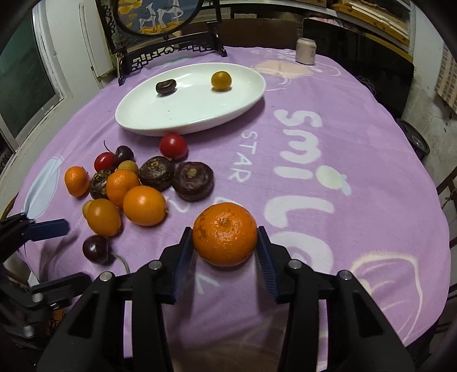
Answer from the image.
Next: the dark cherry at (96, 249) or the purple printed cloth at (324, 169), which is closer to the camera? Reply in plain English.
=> When the dark cherry at (96, 249) and the purple printed cloth at (324, 169) are compared by distance to the camera, the closer is the dark cherry.
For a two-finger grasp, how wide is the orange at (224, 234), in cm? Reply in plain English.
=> Width-wise, the orange at (224, 234) comes in at 4.1 centimetres.
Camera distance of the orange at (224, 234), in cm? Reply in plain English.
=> The estimated depth of the orange at (224, 234) from the camera is 10.1 centimetres.
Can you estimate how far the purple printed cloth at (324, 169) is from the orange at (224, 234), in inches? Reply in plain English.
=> The straight-line distance between the orange at (224, 234) and the purple printed cloth at (324, 169) is 5.3 inches.
